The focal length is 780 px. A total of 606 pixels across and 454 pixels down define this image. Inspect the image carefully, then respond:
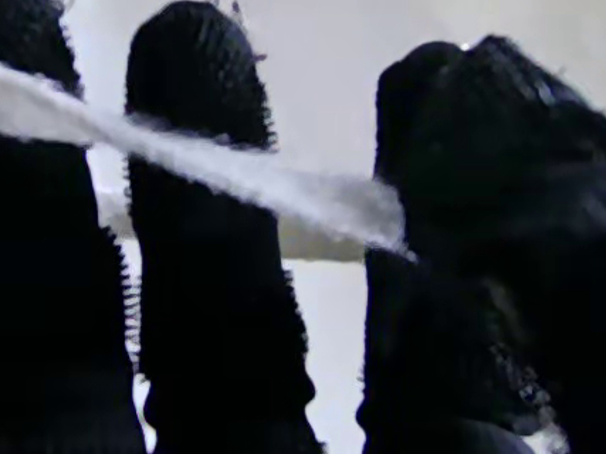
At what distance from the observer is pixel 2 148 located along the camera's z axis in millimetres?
83

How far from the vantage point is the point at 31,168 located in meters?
0.083

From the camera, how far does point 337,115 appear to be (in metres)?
0.519

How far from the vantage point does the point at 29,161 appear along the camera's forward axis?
8.3cm

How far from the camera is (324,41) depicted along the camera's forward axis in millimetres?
528

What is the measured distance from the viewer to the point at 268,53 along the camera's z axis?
520 mm
